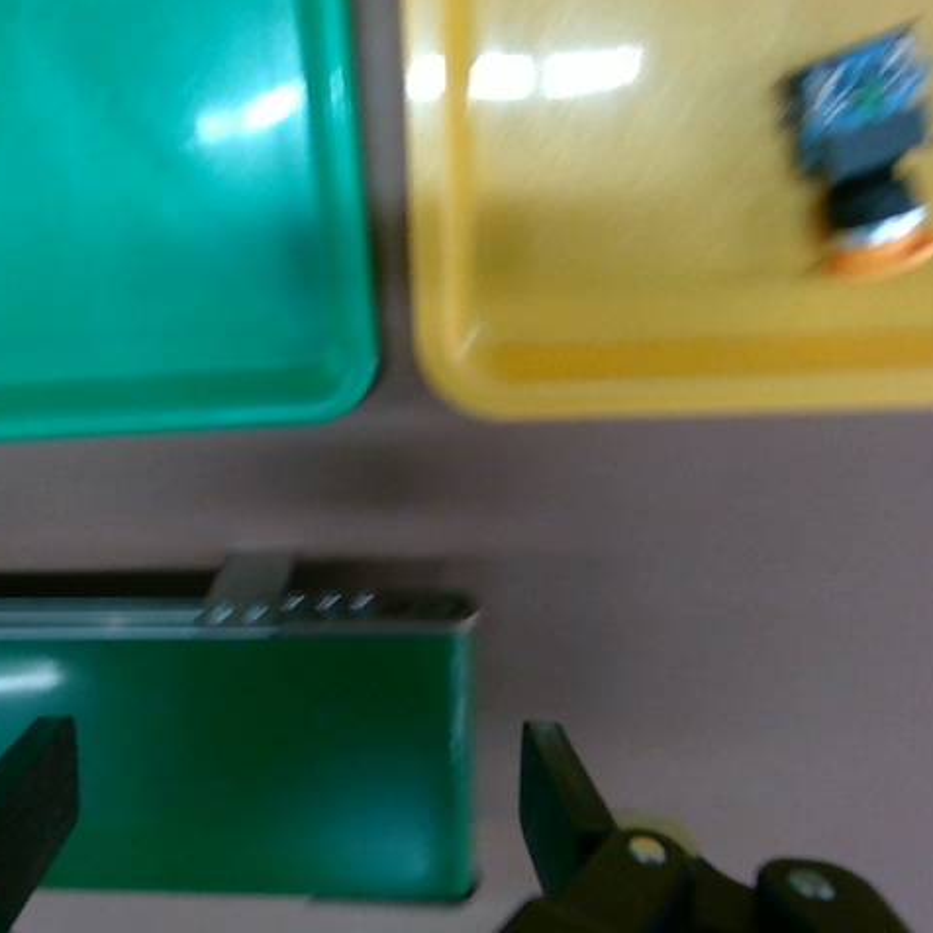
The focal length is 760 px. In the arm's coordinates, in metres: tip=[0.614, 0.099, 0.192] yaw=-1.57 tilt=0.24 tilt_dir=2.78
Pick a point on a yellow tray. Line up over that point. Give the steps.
Yellow tray: pixel (618, 247)
Spot straight below the gripper: (364, 454)
Error right in the picture ≈ 0.104 m
Error up in the picture ≈ 0.092 m
Picture right, in the arm's axes = (cos(yaw), sin(yaw)) = (cos(-1.57), sin(-1.57)) = (0.001, -1.000)
Picture up, in the arm's axes = (-sin(yaw), cos(yaw)) = (1.000, 0.001)
Move = error right × picture right + error up × picture up = 0.104 × (0.001, -1.000) + 0.092 × (1.000, 0.001) = (0.092, -0.104) m
Goal = tip + move = (0.614, 0.099) + (0.092, -0.104) = (0.706, -0.005) m
Distance to move = √(0.092² + (-0.104)²) = 0.139 m
Already lined up (within 0.02 m)? 0.139 ≥ 0.02, so no
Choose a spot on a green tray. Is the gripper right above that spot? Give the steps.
Green tray: pixel (48, 212)
Spot straight below the gripper: (364, 454)
Error right in the picture ≈ -0.134 m
Error up in the picture ≈ 0.107 m
Picture right, in the arm's axes = (cos(yaw), sin(yaw)) = (cos(-1.57), sin(-1.57)) = (0.001, -1.000)
Picture up, in the arm's axes = (-sin(yaw), cos(yaw)) = (1.000, 0.001)
Move = error right × picture right + error up × picture up = -0.134 × (0.001, -1.000) + 0.107 × (1.000, 0.001) = (0.107, 0.134) m
Goal = tip + move = (0.614, 0.099) + (0.107, 0.134) = (0.721, 0.233) m
Distance to move = √(0.107² + 0.134²) = 0.171 m
Lined up (within 0.02 m)? 0.171 ≥ 0.02, so no
